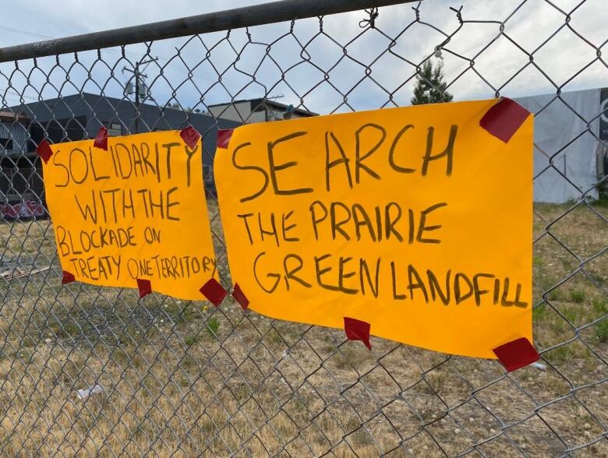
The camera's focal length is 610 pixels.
Please estimate how far the orange sign seen at (385, 224) lies from the red tape piece seen at (504, 119). Report lengths in centimetres. Roughly is fine. The straight-line distance between the orange sign seen at (385, 224) and the red tape piece seen at (504, 119) is 23 centimeters.
Before the grasp: does the red tape piece seen at (504, 119) fit within a 3 centimeters grip aperture? (yes/no) No
Quick one: depth of the orange sign seen at (385, 224), in centimetres? Roughly is fine. From the look of it, the orange sign seen at (385, 224) is 92 centimeters from the camera.
